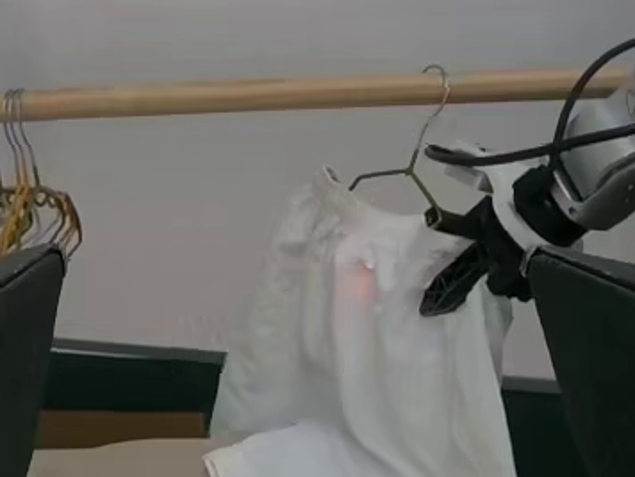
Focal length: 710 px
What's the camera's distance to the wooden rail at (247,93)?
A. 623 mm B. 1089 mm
A.

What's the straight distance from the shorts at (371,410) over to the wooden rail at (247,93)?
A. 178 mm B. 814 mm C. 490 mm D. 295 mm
D.

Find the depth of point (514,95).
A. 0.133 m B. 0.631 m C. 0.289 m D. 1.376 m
B.

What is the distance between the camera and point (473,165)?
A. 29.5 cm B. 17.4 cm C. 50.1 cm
C.

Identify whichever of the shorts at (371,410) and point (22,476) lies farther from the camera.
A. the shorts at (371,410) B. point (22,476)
A.

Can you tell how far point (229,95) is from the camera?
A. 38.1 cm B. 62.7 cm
B.

